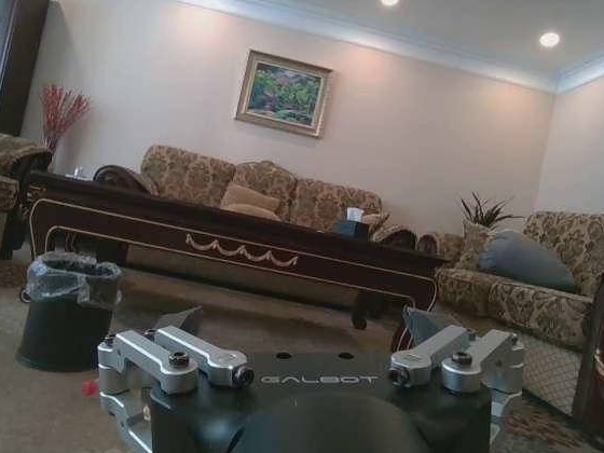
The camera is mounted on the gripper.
Give me the width of the framed painting, please. Round it.
0.8m
What is the distance between the camera and the framed painting? Round it.
3.9m
